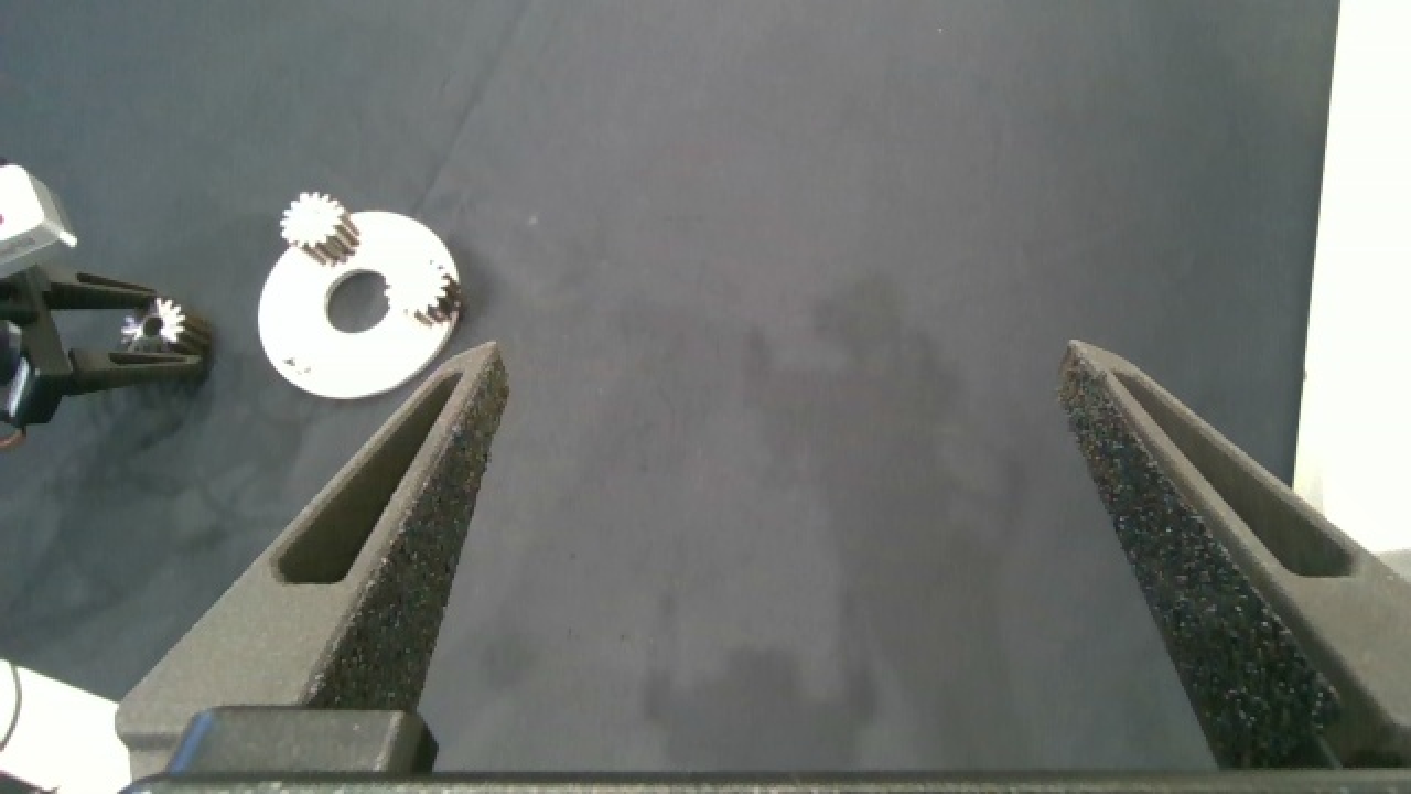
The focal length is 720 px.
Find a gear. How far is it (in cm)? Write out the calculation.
Pixel: (320, 232)
Opposite edges: (306, 252), (337, 204)
Span in pixels = √((337 − 306)² + (252 − 204)²) = 57 px
Actual span ≈ 3.9 cm
Depth = focal length × actual span / span in pixels = 720 × 3.9 / 57 = 49.3 cm
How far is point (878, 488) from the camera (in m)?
0.450
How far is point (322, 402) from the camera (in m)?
0.482
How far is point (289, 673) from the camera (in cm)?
6.8
